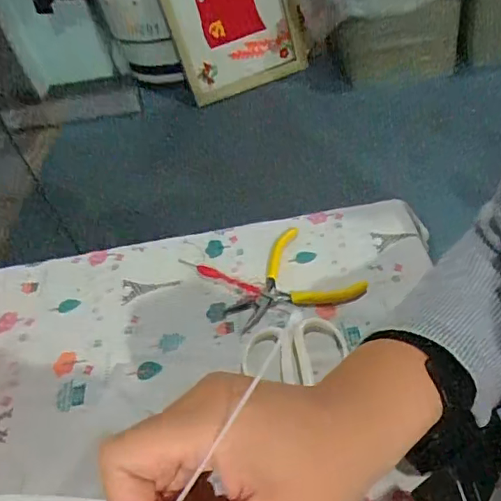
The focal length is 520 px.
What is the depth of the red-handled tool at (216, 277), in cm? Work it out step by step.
Edges: (178, 260), (261, 293)
True size parallel to the image plane ≈ 7.8 cm
Size in pixels = √((261 - 178)² + (293 - 260)²) = 89 px
Distance = focal length × true size / size in pixels = 520 × 7.8 / 89 = 45.6 cm
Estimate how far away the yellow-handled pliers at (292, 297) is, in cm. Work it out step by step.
Edges: (292, 227), (223, 315)
True size parallel to the image plane ≈ 9.4 cm
Size in pixels = √((292 - 223)² + (315 - 227)²) = 112 px
Distance = focal length × true size / size in pixels = 520 × 9.4 / 112 = 43.6 cm
